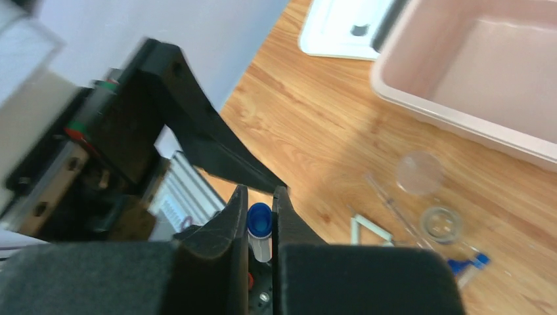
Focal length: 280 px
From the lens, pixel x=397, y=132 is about 426mm away.
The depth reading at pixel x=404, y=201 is 400mm.
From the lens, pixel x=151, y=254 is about 33mm away.
